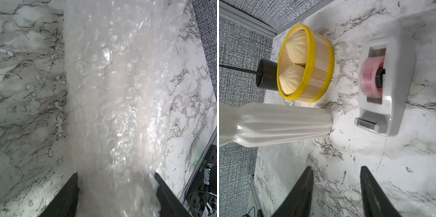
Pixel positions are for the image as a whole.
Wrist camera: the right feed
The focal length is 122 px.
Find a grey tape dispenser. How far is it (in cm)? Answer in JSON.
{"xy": [385, 84], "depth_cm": 14.3}
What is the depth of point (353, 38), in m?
0.240
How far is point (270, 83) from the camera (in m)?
0.345
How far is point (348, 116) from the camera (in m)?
0.234
